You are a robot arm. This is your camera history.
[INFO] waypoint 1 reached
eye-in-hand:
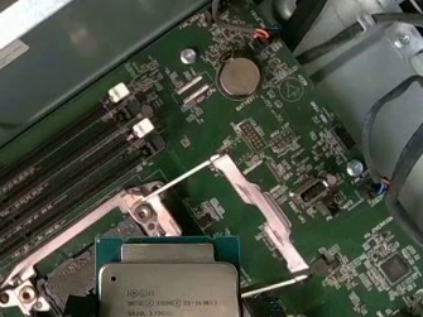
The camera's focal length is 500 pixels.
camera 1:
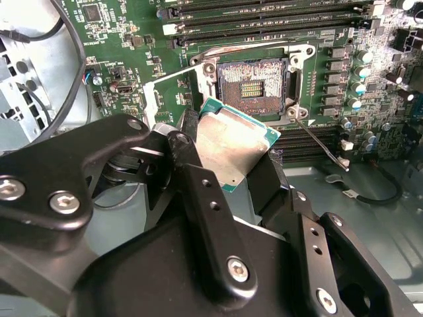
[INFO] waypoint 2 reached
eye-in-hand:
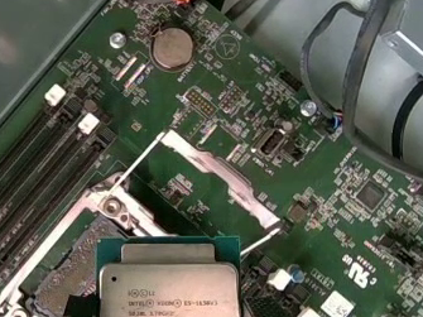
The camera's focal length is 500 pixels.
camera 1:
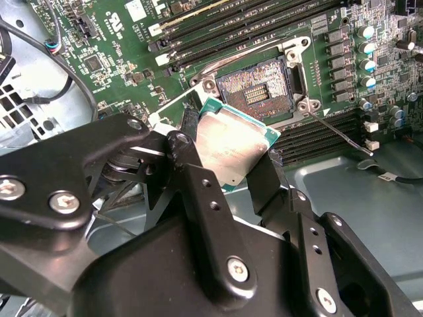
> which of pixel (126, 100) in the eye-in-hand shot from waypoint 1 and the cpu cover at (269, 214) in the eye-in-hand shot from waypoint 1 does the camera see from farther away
pixel (126, 100) in the eye-in-hand shot from waypoint 1
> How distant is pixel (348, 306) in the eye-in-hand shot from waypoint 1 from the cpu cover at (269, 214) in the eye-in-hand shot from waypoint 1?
approximately 8.7 centimeters
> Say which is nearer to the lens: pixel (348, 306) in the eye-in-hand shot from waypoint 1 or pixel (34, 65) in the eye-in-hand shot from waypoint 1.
pixel (34, 65) in the eye-in-hand shot from waypoint 1
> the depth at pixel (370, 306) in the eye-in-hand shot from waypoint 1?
approximately 26.6 centimeters
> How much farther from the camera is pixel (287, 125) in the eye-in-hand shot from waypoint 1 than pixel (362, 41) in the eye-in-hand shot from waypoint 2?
7.0 centimeters
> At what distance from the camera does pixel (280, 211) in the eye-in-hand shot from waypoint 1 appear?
approximately 20.8 centimeters
